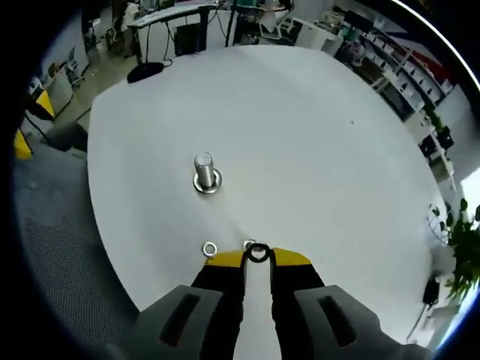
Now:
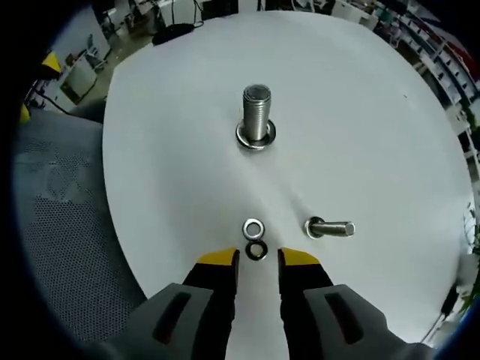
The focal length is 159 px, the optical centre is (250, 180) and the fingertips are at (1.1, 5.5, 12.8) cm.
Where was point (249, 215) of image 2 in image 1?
[207, 239]
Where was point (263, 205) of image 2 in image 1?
[216, 232]
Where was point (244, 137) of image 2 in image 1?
[199, 185]
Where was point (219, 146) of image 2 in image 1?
[182, 190]
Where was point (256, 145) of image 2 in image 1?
[209, 190]
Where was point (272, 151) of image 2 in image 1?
[222, 193]
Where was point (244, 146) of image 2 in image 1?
[199, 191]
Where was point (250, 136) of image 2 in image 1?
[203, 184]
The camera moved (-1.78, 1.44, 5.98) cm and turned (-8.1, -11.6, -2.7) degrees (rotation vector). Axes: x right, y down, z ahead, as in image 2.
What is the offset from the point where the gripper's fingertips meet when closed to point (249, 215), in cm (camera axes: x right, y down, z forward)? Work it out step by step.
In image 1: (207, 239)
Lens distortion: too large to triangulate
Depth by eye ≈ 13.9 cm
Right of the camera = (x − centre x) × depth ÷ focal length = (249 − 250) × 13.9 ÷ 159 = -0.1 cm
Down from the camera = (y − centre y) × depth ÷ focal length = (215 − 180) × 13.9 ÷ 159 = 3.1 cm
From the fingertips = (right, down, depth) − fingertips = (-0.1, 3.1, 13.9) − (1.1, 5.5, 12.8) = (-1.2, -2.4, 1.1) cm
Between the fingers? no
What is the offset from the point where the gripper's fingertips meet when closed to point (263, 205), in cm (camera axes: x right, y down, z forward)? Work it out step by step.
In image 1: (216, 232)
Lens distortion: too large to triangulate
Depth by eye ≈ 14.2 cm
Right of the camera = (x − centre x) × depth ÷ focal length = (263 − 250) × 14.2 ÷ 159 = 1.2 cm
Down from the camera = (y − centre y) × depth ÷ focal length = (205 − 180) × 14.2 ÷ 159 = 2.2 cm
From the fingertips = (right, down, depth) − fingertips = (1.2, 2.2, 14.2) − (1.1, 5.5, 12.8) = (0.1, -3.3, 1.4) cm
Between the fingers? no
